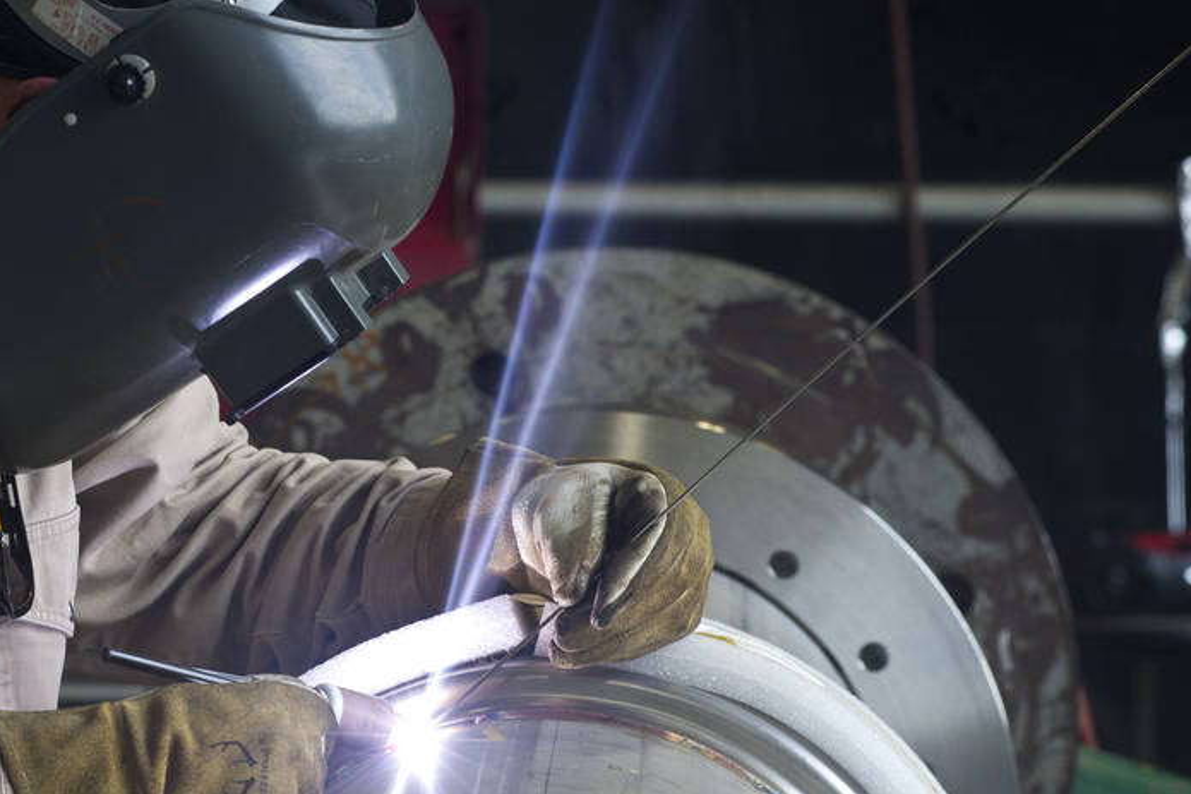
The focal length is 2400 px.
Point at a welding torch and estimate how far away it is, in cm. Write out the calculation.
Location: (341, 698)
Endpoints: (101, 652), (395, 724)
Size in pixels = √((395 - 101)² + (724 - 652)²) = 303 px
Actual size ≈ 17.3 cm
Distance = focal length · actual size / size in pixels = 2400 · 17.3 / 303 = 137.0 cm
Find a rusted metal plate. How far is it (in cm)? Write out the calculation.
Location: (729, 384)
Endpoints: (422, 292), (1063, 592)
Size in pixels = √((1063 - 422)² + (592 - 292)²) = 708 px
Actual size ≈ 56.5 cm
Distance = focal length · actual size / size in pixels = 2400 · 56.5 / 708 = 191.5 cm
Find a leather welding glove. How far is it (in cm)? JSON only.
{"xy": [163, 784], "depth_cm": 130.9}
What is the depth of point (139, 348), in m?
1.43
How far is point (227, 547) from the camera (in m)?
1.77
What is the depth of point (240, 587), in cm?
177.2
